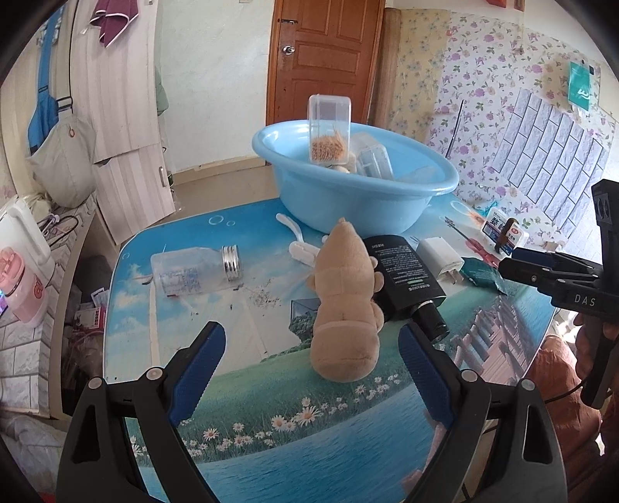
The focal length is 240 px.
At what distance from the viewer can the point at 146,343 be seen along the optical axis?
0.153 m

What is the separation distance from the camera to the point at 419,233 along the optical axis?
290mm

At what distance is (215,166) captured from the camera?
1.451 meters

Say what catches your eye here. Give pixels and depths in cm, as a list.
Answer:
- metal lid [231, 263]: 19.0 cm
- black tube [406, 282]: 19.1 cm
- green packet [482, 272]: 22.8 cm
- tan plush toy [344, 305]: 14.9 cm
- white charger [441, 259]: 21.6 cm
- light blue basin [348, 201]: 20.5 cm

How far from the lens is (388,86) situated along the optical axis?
142.1 centimetres

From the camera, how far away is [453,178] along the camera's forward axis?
20.7 cm

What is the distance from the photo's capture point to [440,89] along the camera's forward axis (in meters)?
1.117

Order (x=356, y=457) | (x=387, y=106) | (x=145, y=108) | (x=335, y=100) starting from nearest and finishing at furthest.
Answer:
1. (x=356, y=457)
2. (x=335, y=100)
3. (x=145, y=108)
4. (x=387, y=106)

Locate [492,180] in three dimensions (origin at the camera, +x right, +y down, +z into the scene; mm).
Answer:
(1097, -474, 1071)

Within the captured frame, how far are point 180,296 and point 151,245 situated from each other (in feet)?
0.322

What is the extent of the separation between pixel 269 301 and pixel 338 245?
7.6cm

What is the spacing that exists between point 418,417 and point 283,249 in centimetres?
20.0

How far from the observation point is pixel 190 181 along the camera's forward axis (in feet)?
4.683

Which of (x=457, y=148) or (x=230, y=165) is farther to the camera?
(x=230, y=165)

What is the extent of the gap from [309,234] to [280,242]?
0.035 m

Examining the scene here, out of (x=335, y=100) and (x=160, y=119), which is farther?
(x=160, y=119)

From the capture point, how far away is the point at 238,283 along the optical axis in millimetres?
208

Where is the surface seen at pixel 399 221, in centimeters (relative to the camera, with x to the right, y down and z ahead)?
(8.9, -3.8, 22.8)
